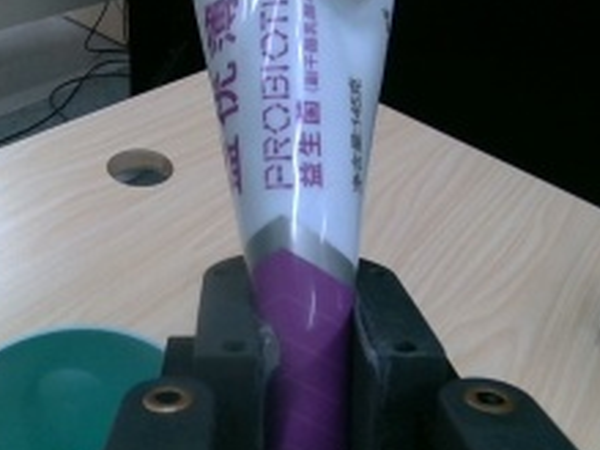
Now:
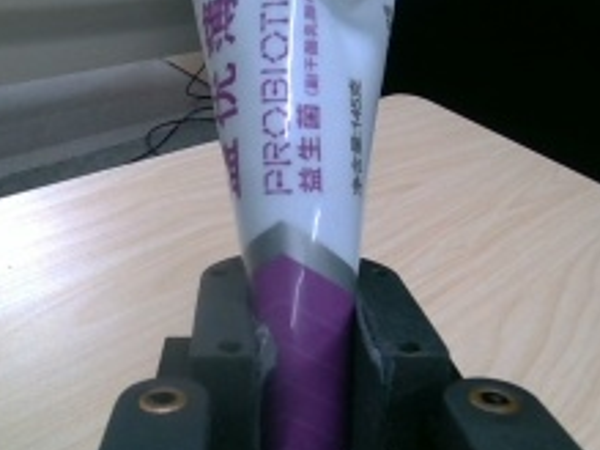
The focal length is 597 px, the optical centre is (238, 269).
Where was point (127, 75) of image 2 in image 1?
[22, 34]
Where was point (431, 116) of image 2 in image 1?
hidden
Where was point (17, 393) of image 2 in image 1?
out of view
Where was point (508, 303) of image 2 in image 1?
hidden
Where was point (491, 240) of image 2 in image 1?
hidden
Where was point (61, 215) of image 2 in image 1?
out of view
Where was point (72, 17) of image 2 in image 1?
out of view
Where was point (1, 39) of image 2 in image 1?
out of view
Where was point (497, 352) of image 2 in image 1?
hidden
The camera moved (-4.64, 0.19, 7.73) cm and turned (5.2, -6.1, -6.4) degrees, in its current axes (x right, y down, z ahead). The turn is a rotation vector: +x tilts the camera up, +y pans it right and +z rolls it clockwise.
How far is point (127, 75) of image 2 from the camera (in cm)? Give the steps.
Match in image 1: (22, 34)
Lens distortion: small
Corrected for the turn = (22, 34) rotated by (-5.2, 6.1, 6.4) degrees = (120, 83)
Parallax in y = 83 − 75 = 8 px, too small to triangulate
Depth by eye ≈ 215.0 cm
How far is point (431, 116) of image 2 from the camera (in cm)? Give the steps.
Match in image 1: hidden, so can't triangulate
Depth by eye ≈ 52.4 cm
